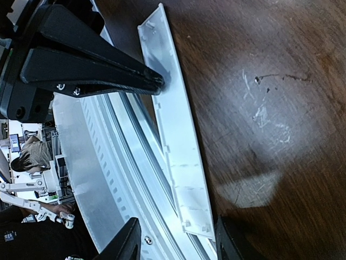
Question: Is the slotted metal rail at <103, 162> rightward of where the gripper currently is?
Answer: no

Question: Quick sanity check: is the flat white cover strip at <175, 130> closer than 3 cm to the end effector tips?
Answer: no

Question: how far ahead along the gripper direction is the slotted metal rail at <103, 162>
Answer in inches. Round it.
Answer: around 4 in

